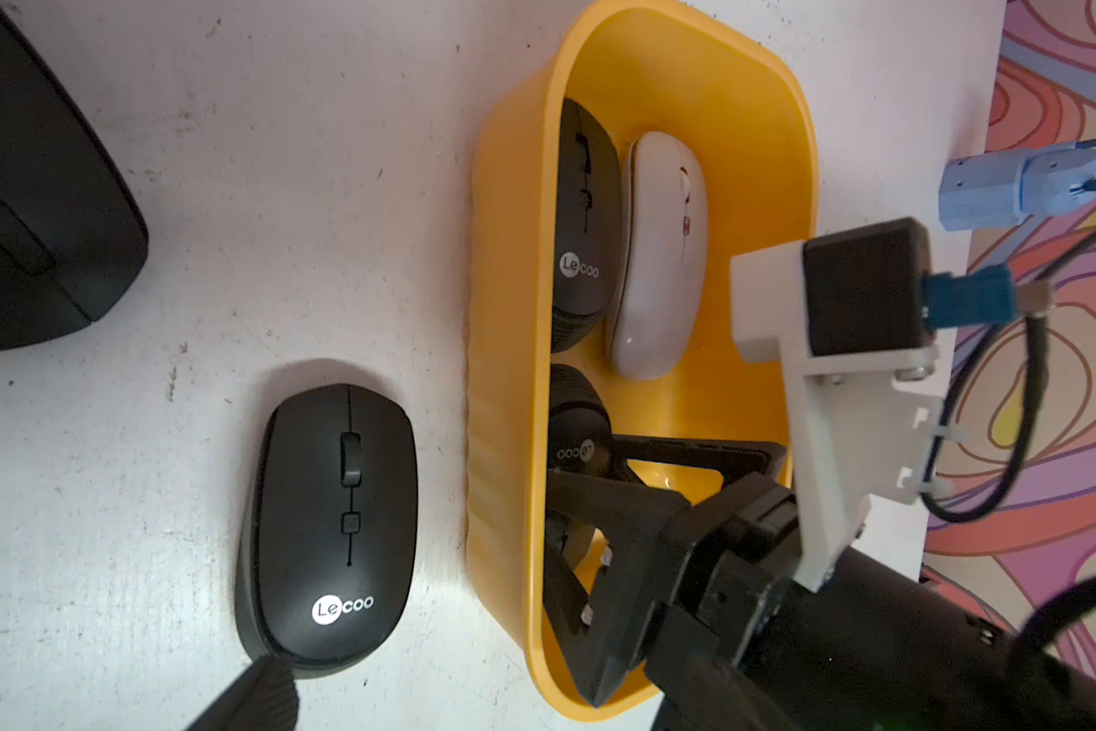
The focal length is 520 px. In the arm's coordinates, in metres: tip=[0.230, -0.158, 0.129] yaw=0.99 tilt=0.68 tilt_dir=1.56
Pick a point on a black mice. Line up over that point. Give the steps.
Black mice: pixel (330, 528)
Spot straight below the gripper: (326, 529)
Error right in the image ~ 0.001 m
Error up in the image ~ 0.001 m
Image right, in the arm's axes = (cos(yaw), sin(yaw)) = (cos(0.99), sin(0.99)) = (0.549, 0.836)
Image up, in the arm's axes = (-sin(yaw), cos(yaw)) = (-0.836, 0.549)
Move = error right * image right + error up * image up = 0.001 * (0.549, 0.836) + 0.001 * (-0.836, 0.549) = (0.000, 0.001) m
New position = tip + move = (0.230, -0.158) + (0.000, 0.001) = (0.230, -0.157) m
Length of the move = sqrt(0.000**2 + 0.001**2) = 0.001 m
Already lined up (within 0.02 m)? 0.001 < 0.02, so yes
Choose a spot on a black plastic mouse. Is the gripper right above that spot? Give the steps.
Black plastic mouse: pixel (590, 192)
Spot straight below the gripper: (326, 529)
Error right in the image ~ 0.110 m
Error up in the image ~ 0.110 m
Image right, in the arm's axes = (cos(yaw), sin(yaw)) = (cos(0.99), sin(0.99)) = (0.549, 0.836)
Image up, in the arm's axes = (-sin(yaw), cos(yaw)) = (-0.836, 0.549)
Move = error right * image right + error up * image up = 0.110 * (0.549, 0.836) + 0.110 * (-0.836, 0.549) = (-0.032, 0.152) m
New position = tip + move = (0.230, -0.158) + (-0.032, 0.152) = (0.198, -0.006) m
Length of the move = sqrt((-0.032)**2 + 0.152**2) = 0.155 m
Lined up (within 0.02 m)? 0.155 >= 0.02, so no
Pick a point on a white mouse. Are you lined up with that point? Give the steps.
White mouse: pixel (652, 313)
Spot straight below the gripper: (326, 529)
Error right in the image ~ 0.157 m
Error up in the image ~ 0.066 m
Image right, in the arm's axes = (cos(yaw), sin(yaw)) = (cos(0.99), sin(0.99)) = (0.549, 0.836)
Image up, in the arm's axes = (-sin(yaw), cos(yaw)) = (-0.836, 0.549)
Move = error right * image right + error up * image up = 0.157 * (0.549, 0.836) + 0.066 * (-0.836, 0.549) = (0.031, 0.167) m
New position = tip + move = (0.230, -0.158) + (0.031, 0.167) = (0.261, 0.009) m
Length of the move = sqrt(0.031**2 + 0.167**2) = 0.170 m
Lined up (within 0.02 m)? 0.170 >= 0.02, so no
